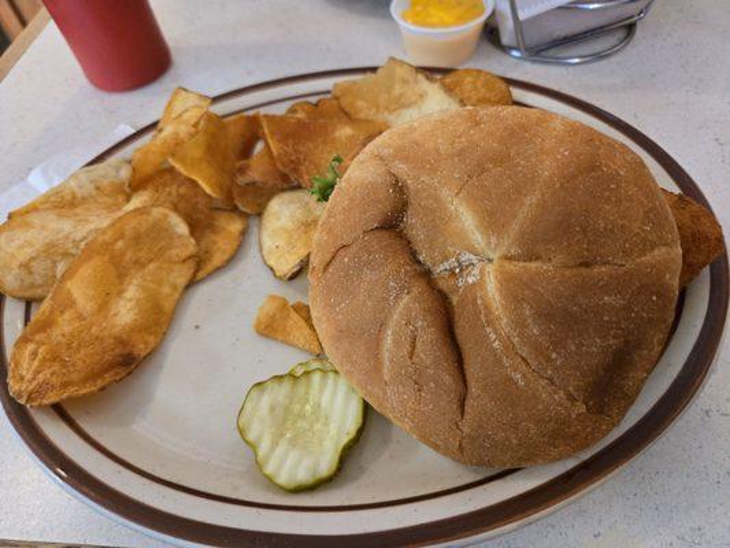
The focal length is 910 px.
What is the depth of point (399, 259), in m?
0.294
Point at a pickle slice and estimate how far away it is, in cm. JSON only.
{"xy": [301, 426], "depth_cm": 31.6}
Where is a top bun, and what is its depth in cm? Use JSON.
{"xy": [496, 282], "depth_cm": 28.1}
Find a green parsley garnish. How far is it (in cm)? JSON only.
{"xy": [326, 181], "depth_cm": 35.8}
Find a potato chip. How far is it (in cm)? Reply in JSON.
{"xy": [104, 308], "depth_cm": 34.9}
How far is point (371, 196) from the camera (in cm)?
30.7
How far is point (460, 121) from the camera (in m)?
0.313
